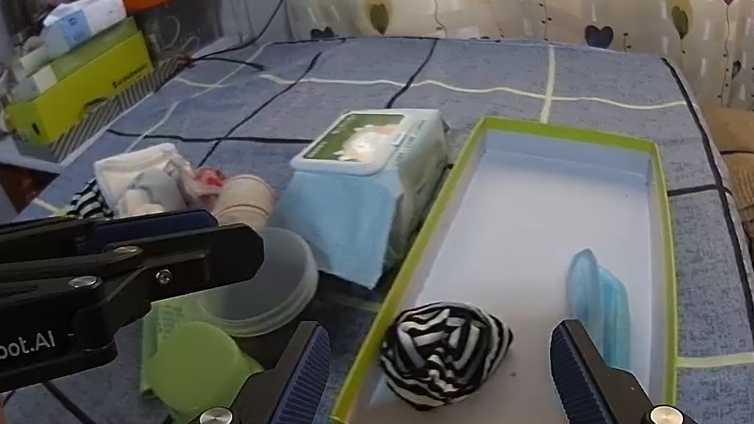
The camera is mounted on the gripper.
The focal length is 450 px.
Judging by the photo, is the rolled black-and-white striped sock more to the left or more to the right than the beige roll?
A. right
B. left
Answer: A. right
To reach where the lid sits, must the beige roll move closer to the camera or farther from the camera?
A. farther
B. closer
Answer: B. closer
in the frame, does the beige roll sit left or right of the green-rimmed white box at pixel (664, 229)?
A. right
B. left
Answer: B. left
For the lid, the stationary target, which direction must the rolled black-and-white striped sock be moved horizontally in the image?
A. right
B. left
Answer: B. left
